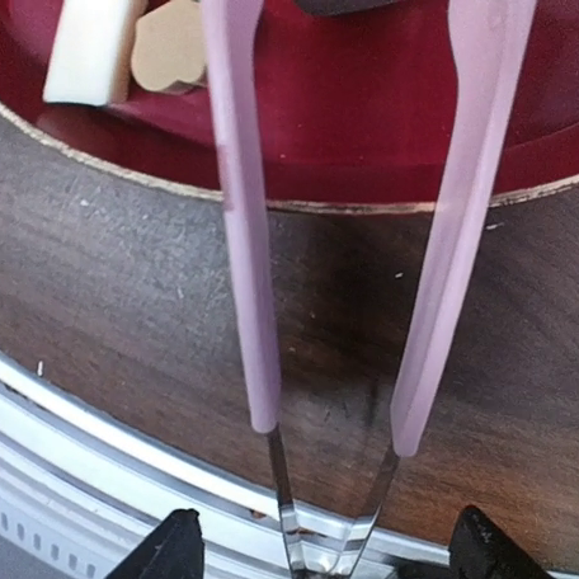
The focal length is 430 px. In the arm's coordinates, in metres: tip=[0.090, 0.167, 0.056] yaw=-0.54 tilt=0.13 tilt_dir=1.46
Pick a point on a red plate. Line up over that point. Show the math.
Red plate: pixel (354, 88)
Going straight down, the gripper lands at: (331, 419)
Error right in the image ~ 0.007 m
Error up in the image ~ 0.102 m
Image right, in the arm's axes = (cos(yaw), sin(yaw)) = (cos(-0.54), sin(-0.54)) = (0.858, -0.514)
Image up, in the arm's axes = (-sin(yaw), cos(yaw)) = (0.514, 0.858)
Move = error right * image right + error up * image up = 0.007 * (0.858, -0.514) + 0.102 * (0.514, 0.858) = (0.058, 0.084) m
Goal = tip + move = (0.090, 0.167) + (0.058, 0.084) = (0.148, 0.251) m
Length of the move = sqrt(0.058**2 + 0.084**2) = 0.102 m
Lined up before the move (within 0.02 m)? 0.102 >= 0.02, so no
